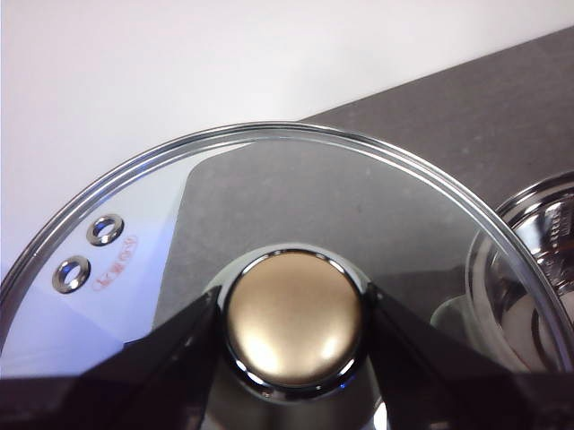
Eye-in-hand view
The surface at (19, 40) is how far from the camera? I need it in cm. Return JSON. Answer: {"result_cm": 64.9}
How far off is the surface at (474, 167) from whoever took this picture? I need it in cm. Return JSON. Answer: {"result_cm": 59.3}
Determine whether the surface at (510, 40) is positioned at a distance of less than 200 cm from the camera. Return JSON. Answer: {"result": true}
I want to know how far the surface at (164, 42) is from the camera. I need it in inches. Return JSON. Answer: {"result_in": 26.7}
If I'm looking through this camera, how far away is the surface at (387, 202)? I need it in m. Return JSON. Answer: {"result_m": 0.565}
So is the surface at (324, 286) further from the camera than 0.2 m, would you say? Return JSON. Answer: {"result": false}
